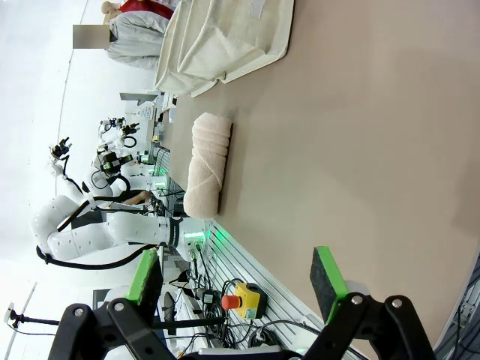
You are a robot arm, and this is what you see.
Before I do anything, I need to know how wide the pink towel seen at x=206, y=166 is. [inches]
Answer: 2.8
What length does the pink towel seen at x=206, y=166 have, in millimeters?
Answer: 211
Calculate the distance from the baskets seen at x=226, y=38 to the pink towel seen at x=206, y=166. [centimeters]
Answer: 25.9
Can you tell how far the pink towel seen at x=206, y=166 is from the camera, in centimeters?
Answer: 53.7
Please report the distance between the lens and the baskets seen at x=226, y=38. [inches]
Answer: 13.7
